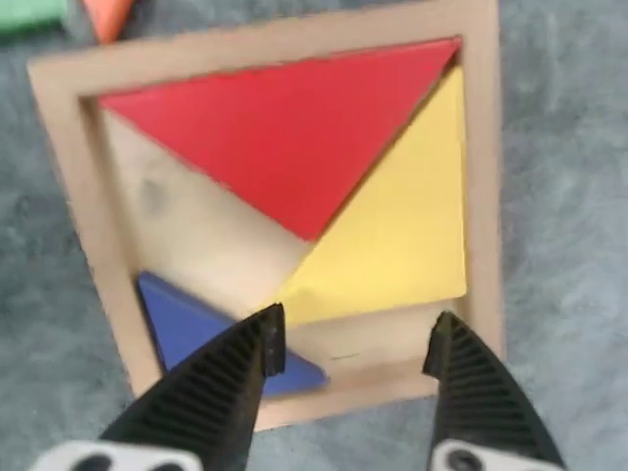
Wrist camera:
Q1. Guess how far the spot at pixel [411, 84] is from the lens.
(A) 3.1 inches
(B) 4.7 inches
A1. B

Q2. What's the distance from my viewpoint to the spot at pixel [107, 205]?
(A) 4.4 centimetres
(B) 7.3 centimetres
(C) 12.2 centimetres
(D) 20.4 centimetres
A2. C

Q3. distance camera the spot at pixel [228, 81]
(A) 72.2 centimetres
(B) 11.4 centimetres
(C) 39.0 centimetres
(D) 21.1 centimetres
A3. B

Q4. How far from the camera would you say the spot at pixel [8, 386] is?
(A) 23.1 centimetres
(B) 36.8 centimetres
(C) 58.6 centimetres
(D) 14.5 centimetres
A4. D

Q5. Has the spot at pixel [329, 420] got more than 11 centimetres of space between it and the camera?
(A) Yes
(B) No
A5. A

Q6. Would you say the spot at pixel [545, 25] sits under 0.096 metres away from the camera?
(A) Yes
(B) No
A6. B

